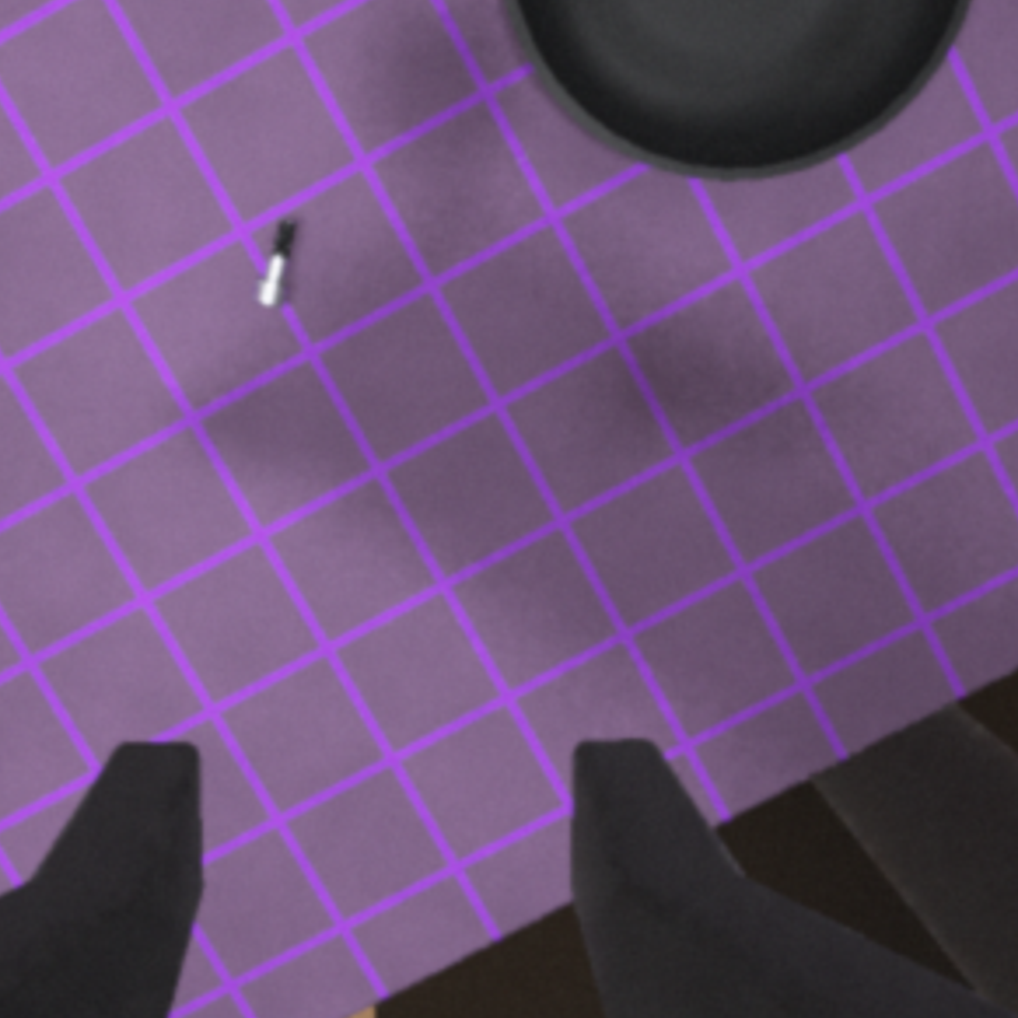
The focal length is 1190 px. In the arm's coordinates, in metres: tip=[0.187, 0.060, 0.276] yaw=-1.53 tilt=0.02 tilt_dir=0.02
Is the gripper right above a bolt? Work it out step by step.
Bolt: pixel (278, 267)
Where the gripper would land: (385, 472)
Gap right in the picture ≈ -0.028 m
Gap up in the picture ≈ 0.057 m
Picture right, in the arm's axes = (cos(yaw), sin(yaw)) = (cos(-1.53), sin(-1.53)) = (0.041, -0.999)
Picture up, in the arm's axes = (-sin(yaw), cos(yaw)) = (0.999, 0.041)
Move = gap right × picture right + gap up × picture up = -0.028 × (0.041, -0.999) + 0.057 × (0.999, 0.041) = (0.056, 0.030) m
Target = tip + move = (0.187, 0.060) + (0.056, 0.030) = (0.243, 0.090) m
Length of the move = √(0.056² + 0.030²) = 0.064 m
Lined up (within 0.02 m)? 0.064 ≥ 0.02, so no
